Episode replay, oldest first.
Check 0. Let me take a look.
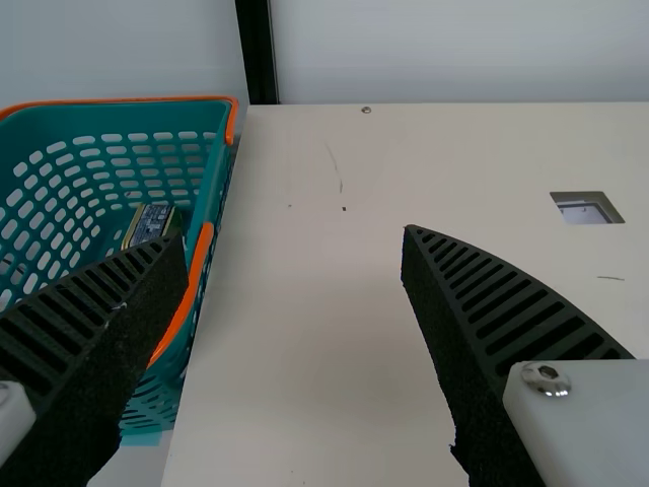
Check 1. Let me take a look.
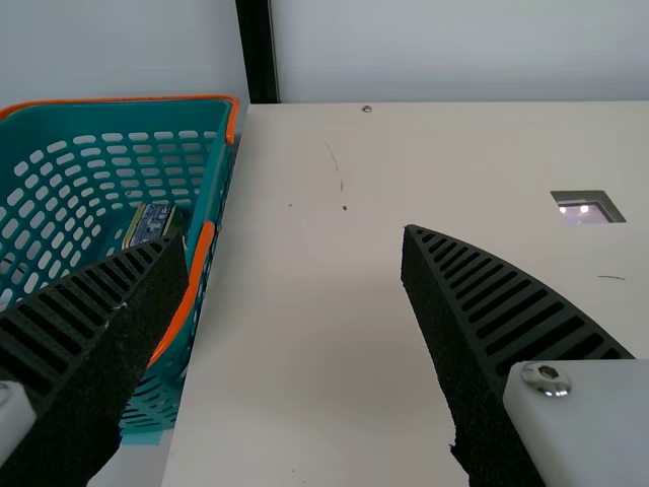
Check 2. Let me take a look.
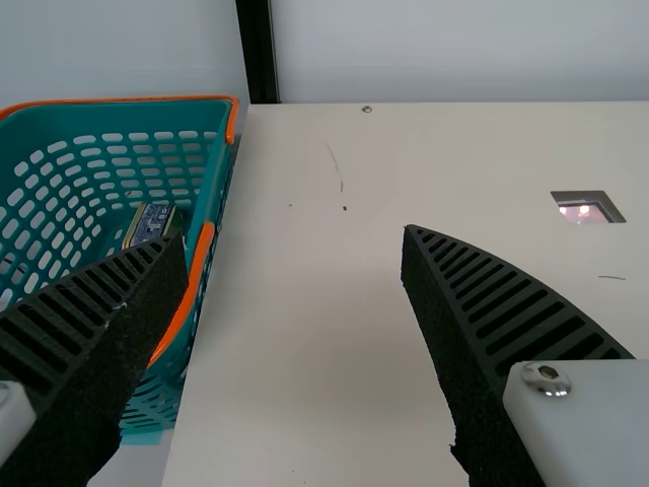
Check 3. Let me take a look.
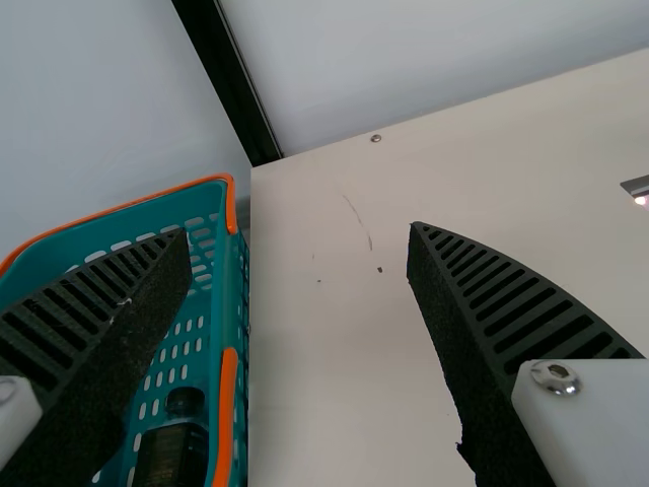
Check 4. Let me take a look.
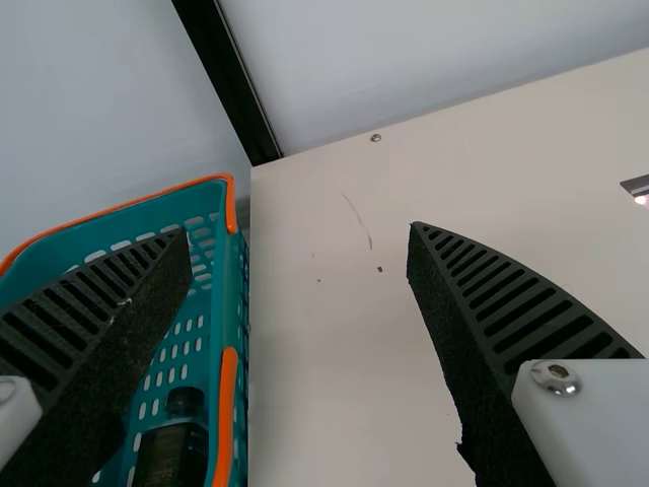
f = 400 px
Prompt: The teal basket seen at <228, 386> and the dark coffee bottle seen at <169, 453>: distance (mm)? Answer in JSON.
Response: {"value_mm": 89}

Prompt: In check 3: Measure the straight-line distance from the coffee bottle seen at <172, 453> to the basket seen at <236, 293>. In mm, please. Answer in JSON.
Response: {"value_mm": 129}

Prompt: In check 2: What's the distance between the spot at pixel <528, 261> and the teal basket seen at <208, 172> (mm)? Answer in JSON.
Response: {"value_mm": 316}

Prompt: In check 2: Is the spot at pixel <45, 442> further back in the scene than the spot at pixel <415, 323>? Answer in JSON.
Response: {"value": false}

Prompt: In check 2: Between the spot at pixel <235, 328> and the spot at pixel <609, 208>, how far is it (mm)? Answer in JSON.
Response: {"value_mm": 414}

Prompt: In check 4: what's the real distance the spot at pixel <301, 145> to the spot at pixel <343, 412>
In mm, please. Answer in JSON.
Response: {"value_mm": 409}

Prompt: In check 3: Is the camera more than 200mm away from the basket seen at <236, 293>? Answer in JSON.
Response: {"value": true}

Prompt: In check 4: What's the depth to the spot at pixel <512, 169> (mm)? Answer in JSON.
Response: {"value_mm": 418}

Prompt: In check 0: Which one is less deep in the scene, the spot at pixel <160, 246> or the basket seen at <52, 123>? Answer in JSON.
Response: {"value": "spot at pixel <160, 246>"}

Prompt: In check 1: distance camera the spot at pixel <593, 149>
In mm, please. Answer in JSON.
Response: {"value_mm": 503}

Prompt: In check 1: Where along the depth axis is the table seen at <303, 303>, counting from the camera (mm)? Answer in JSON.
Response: {"value_mm": 351}

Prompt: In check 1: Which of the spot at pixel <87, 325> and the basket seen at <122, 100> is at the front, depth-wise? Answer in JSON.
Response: {"value": "spot at pixel <87, 325>"}

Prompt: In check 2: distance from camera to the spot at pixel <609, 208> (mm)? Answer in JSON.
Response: {"value_mm": 430}

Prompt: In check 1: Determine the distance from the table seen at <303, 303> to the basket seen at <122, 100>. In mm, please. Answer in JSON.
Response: {"value_mm": 374}

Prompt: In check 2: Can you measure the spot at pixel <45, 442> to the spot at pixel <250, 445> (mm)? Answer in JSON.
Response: {"value_mm": 231}

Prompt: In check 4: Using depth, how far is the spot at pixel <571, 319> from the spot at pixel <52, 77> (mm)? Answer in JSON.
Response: {"value_mm": 610}

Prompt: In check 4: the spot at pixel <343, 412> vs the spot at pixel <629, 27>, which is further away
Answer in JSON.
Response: {"value": "spot at pixel <629, 27>"}

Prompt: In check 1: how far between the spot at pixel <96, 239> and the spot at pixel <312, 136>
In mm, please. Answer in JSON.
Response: {"value_mm": 347}

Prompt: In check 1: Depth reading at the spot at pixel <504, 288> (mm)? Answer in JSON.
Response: {"value_mm": 95}

